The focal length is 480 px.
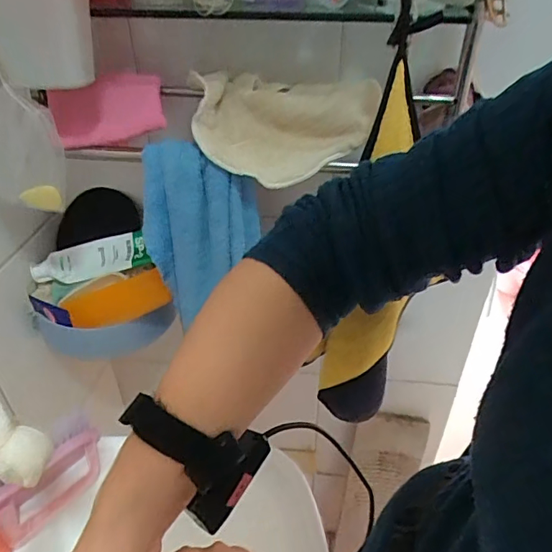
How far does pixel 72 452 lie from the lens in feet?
1.791

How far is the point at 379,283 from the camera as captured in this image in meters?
0.303

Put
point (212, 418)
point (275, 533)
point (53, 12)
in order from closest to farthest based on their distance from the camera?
point (212, 418), point (53, 12), point (275, 533)

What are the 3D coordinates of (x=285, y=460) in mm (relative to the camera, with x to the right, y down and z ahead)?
(9, 195, 506)

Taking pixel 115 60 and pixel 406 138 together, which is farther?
pixel 115 60

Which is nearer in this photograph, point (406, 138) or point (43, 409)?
point (406, 138)

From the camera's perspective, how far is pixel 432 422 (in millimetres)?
927

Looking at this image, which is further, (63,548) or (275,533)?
(63,548)

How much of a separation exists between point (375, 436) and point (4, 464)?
76.6cm

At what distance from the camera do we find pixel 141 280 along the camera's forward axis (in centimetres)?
63.4

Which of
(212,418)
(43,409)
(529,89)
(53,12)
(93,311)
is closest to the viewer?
(529,89)

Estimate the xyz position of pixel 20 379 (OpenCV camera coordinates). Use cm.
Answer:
(-37.5, 15.2, 70.4)

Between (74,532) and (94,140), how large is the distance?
0.439 m

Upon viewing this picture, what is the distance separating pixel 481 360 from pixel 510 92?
2.082 feet

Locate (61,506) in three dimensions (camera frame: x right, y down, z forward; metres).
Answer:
(-0.236, 0.253, 0.526)

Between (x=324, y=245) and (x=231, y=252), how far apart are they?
0.272 metres

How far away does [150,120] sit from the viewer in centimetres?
51.7

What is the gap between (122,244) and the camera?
26.25 inches

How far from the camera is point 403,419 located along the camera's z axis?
932 millimetres

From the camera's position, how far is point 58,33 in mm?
455

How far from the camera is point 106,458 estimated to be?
0.584m

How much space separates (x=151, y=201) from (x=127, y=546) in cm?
35.6

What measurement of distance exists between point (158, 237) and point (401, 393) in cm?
56.9
